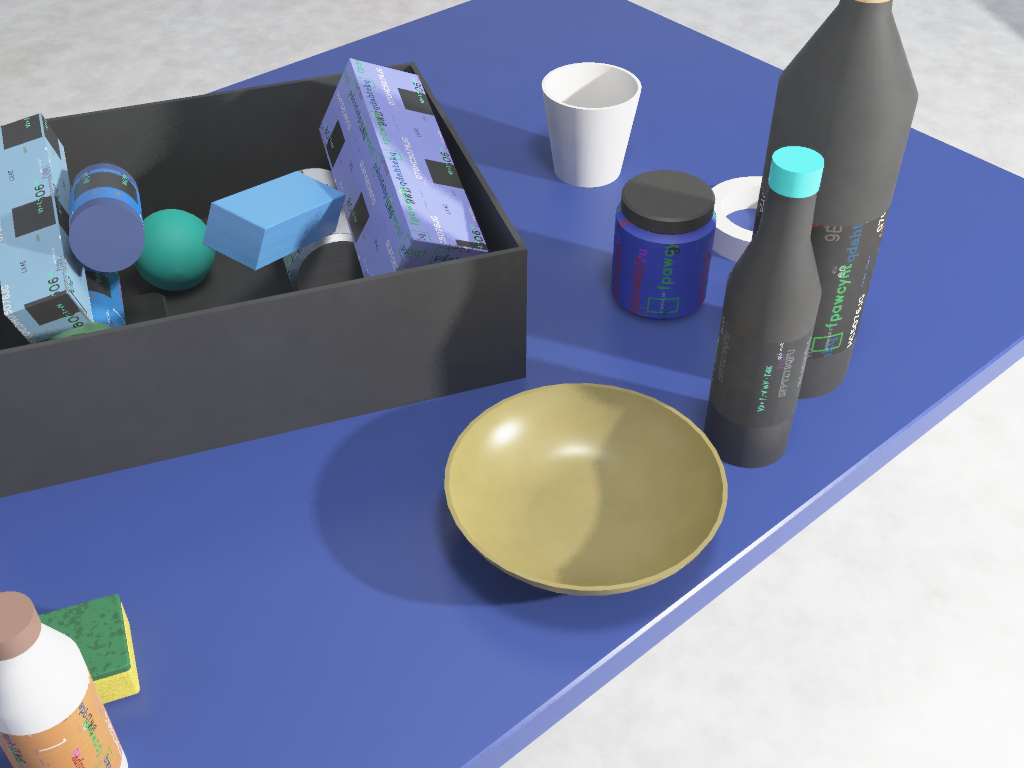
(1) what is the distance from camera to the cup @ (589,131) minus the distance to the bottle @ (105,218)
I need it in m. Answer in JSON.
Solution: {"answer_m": 0.246}
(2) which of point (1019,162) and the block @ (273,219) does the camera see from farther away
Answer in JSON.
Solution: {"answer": "point (1019,162)"}
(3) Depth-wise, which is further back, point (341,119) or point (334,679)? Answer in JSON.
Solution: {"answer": "point (341,119)"}
